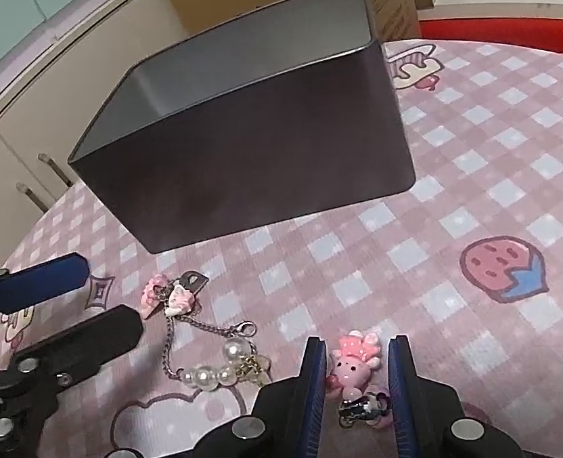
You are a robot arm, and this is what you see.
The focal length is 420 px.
Quick one: the surface at x=185, y=198 or the surface at x=335, y=336, which is farther out from the camera?

The surface at x=185, y=198

Is the gap between the camera and the surface at x=527, y=309 smaller than 0.16 m?

Yes

Estimate how far the surface at x=276, y=13 lies from the surface at x=314, y=349 in the physical scene.

~0.175 m

So how far is the surface at x=185, y=198 from the surface at x=511, y=378?

~0.148 m

camera to the surface at x=314, y=349 distance pls

~0.110 m

Depth ordering question: the surface at x=511, y=378 in front of the surface at x=440, y=407 relative to the camera?

No

How far away does the surface at x=276, y=13 sit from the point where this was shot?

~0.204 m

